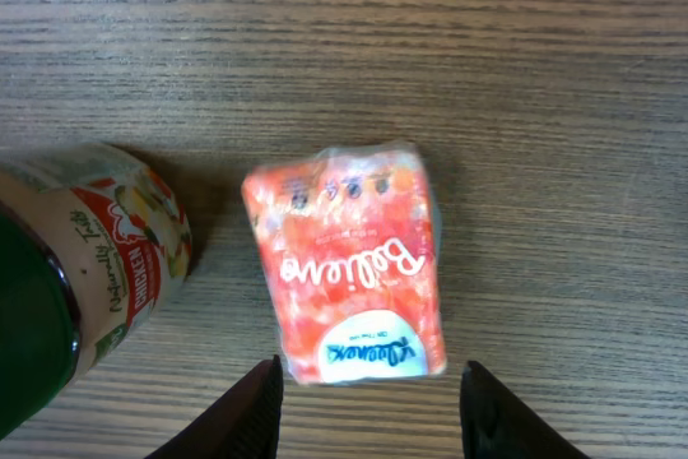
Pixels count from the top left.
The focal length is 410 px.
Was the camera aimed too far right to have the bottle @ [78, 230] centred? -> yes
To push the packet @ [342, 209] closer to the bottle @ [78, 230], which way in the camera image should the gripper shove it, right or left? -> left
